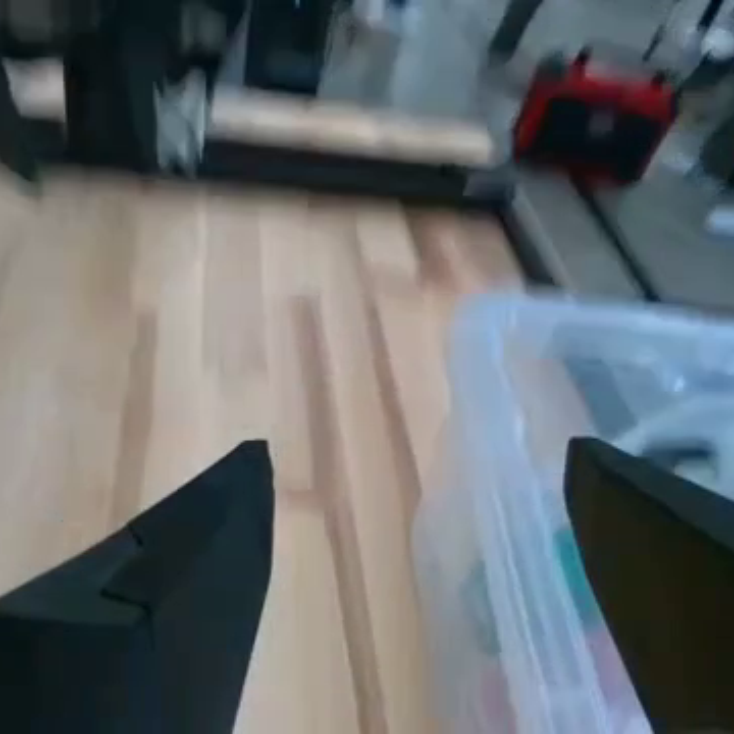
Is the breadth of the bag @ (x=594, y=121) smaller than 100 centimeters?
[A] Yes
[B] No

[A] Yes

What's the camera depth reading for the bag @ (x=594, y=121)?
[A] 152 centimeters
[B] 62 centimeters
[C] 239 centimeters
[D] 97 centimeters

[C] 239 centimeters

